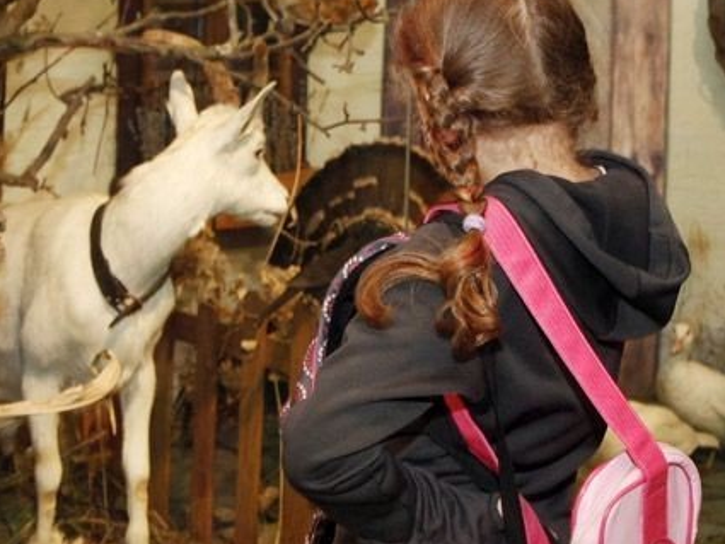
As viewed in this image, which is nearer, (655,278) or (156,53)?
(655,278)

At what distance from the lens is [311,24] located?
9.67ft

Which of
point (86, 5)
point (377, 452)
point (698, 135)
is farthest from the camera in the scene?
point (698, 135)

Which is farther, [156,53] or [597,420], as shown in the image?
[156,53]

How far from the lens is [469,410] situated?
70.2 inches

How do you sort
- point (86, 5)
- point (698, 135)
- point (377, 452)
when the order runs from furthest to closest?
point (698, 135), point (86, 5), point (377, 452)

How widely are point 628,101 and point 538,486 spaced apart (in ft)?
6.60

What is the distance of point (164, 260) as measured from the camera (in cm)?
289

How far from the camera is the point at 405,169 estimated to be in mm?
3068

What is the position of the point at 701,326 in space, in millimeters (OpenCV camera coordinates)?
(677, 109, 3892)

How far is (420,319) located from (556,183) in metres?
0.20

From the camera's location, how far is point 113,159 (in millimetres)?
2818

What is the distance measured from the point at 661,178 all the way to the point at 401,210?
0.88 m

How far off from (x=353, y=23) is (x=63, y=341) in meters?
0.65

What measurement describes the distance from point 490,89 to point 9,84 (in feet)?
3.81

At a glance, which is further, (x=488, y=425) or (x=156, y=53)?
(x=156, y=53)

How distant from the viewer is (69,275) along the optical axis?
9.23ft

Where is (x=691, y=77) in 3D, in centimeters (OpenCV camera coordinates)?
(65, -38, 380)

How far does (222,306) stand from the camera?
116 inches

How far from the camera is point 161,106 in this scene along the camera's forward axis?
2.84 meters

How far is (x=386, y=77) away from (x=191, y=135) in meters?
0.34

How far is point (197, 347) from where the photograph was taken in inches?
116

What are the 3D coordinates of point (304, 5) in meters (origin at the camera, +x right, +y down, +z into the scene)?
(-0.09, -0.40, 2.94)
